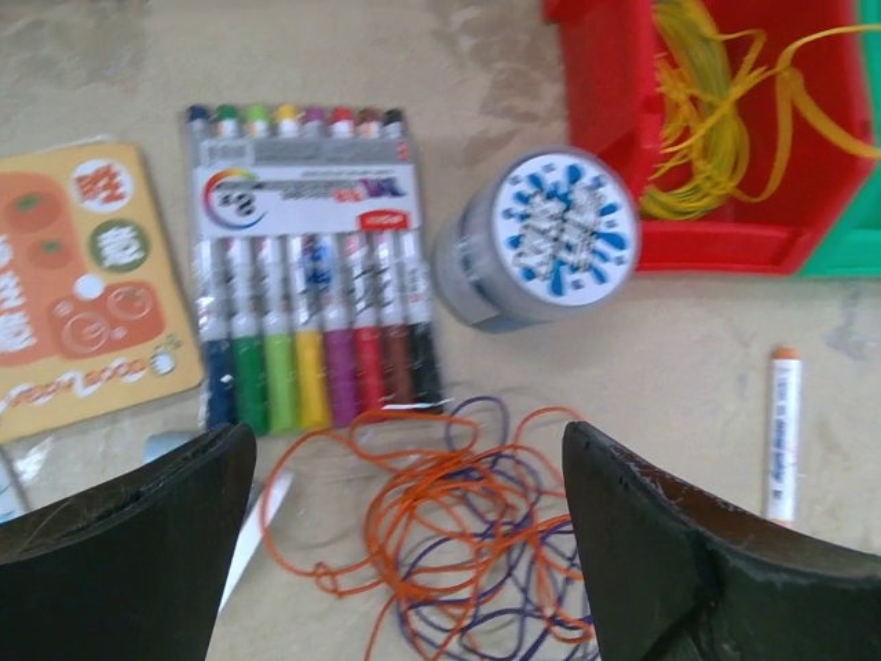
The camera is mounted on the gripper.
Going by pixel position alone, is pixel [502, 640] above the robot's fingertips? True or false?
false
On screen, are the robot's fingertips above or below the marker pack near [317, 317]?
below
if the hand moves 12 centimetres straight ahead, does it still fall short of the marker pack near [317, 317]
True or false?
false
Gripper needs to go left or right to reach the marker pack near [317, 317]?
left
